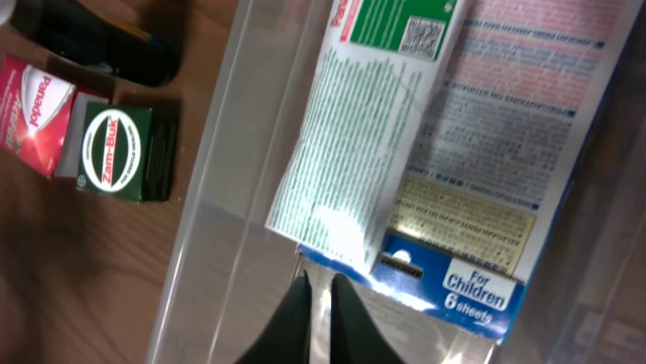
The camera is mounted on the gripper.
**Question:** Tell me how wide the green Zam-Buk box is. Report lengths in inches.
**Answer:** 2.6

**Question:** If I'm looking through this camera, how far away is the green Zam-Buk box, in inches?
**Answer:** 8.4

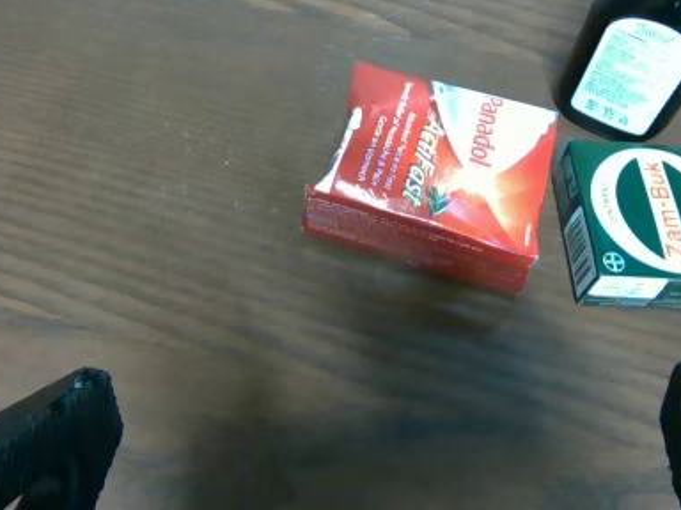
**Question:** Tell me how wide the red Panadol box located at column 430, row 192 is. Report lengths in inches.
**Answer:** 3.0

**Question:** If I'm looking through this camera, how far away is the red Panadol box located at column 430, row 192, in inches?
**Answer:** 8.1

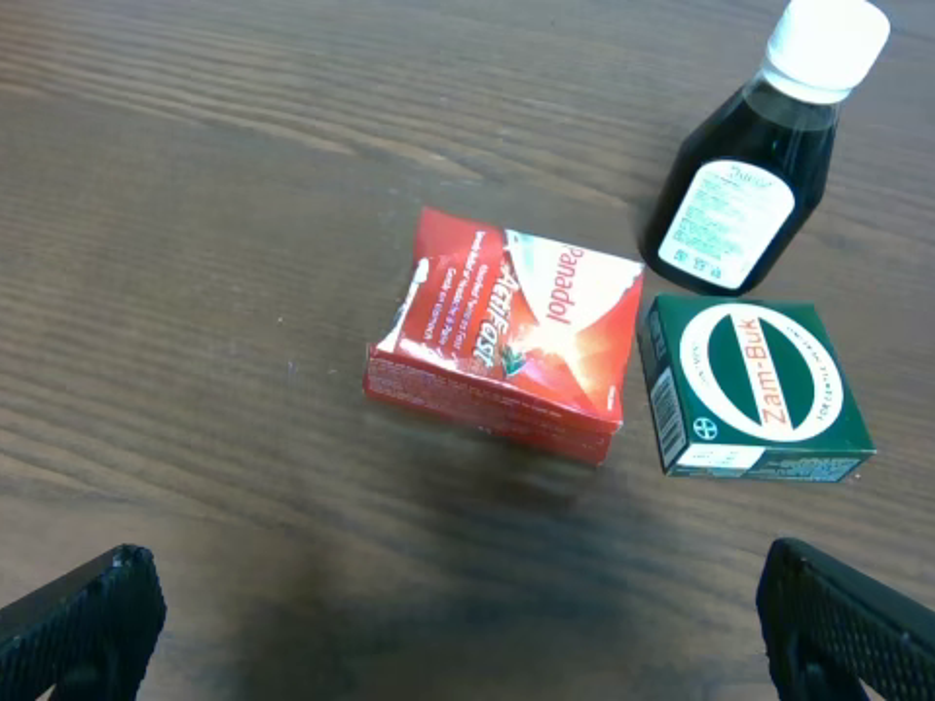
**Question:** If I'm looking through this camera, how far away is the white cap, in inches?
**Answer:** 7.3

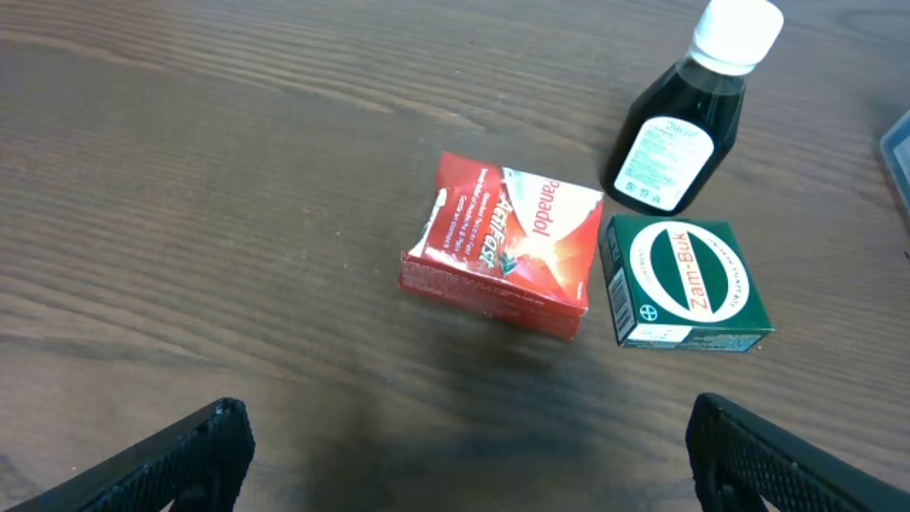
**Question:** If I'm looking through this camera, how far away is the white cap, in inches?
**Answer:** 7.3

